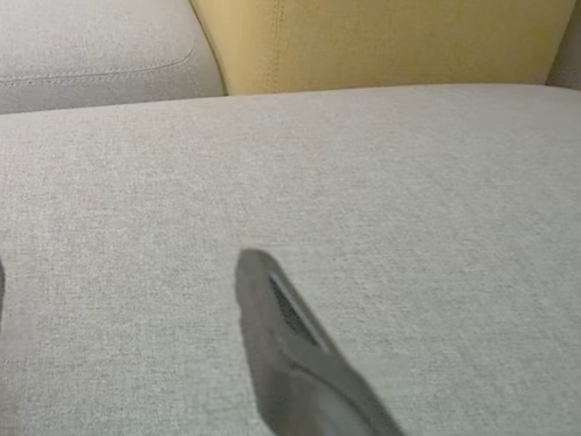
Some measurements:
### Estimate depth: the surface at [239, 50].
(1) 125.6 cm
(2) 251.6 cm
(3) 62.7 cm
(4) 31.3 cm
3

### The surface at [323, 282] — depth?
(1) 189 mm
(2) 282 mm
2

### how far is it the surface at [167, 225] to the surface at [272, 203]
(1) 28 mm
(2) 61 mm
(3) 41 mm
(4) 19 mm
2

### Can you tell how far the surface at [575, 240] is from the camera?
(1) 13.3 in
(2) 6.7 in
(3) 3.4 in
1

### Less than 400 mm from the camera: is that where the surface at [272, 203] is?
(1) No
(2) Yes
2

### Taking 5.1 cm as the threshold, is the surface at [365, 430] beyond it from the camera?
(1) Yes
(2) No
1

